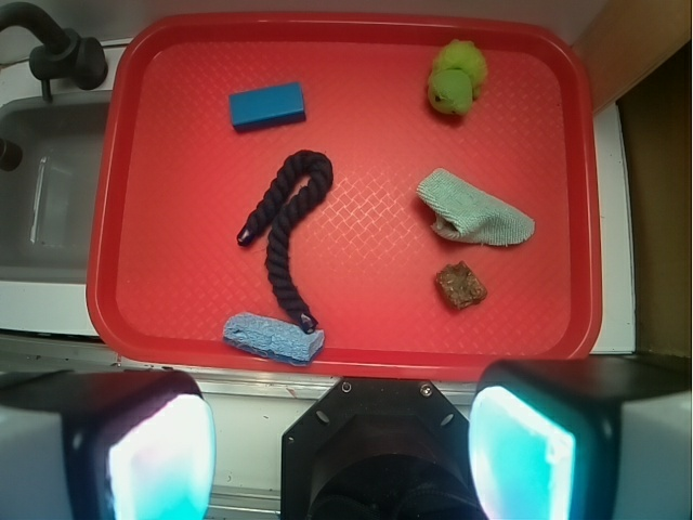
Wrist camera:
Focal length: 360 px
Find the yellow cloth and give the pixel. This photo doesn't show any yellow cloth.
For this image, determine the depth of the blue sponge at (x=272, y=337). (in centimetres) It's roughly 26.4 cm from the lens.
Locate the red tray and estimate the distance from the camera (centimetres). (x=347, y=24), 29.1 cm
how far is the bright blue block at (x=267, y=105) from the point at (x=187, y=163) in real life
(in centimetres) Best guess: 8.2 cm.
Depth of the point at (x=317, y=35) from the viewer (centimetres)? I'd estimate 29.9 cm.
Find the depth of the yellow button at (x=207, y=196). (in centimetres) I can't see the yellow button here.
